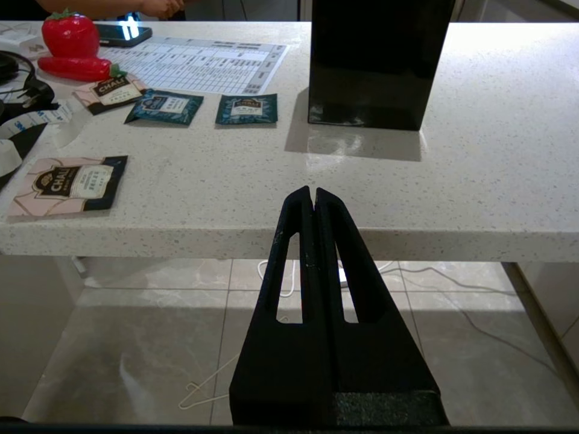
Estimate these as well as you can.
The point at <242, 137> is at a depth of 457 mm.
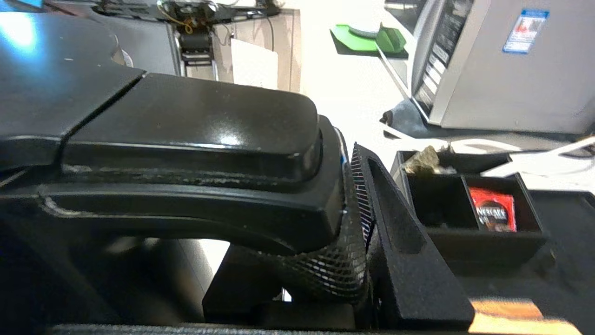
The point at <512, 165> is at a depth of 405 mm.
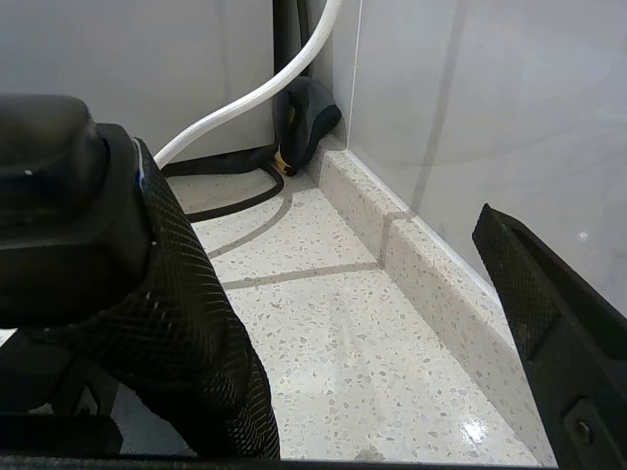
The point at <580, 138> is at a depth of 169 mm.
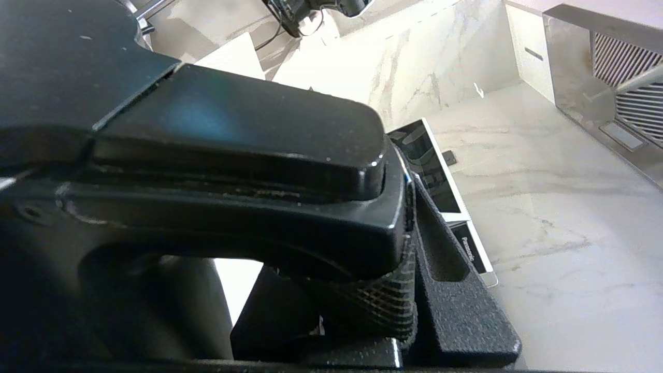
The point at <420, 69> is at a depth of 1495 mm.
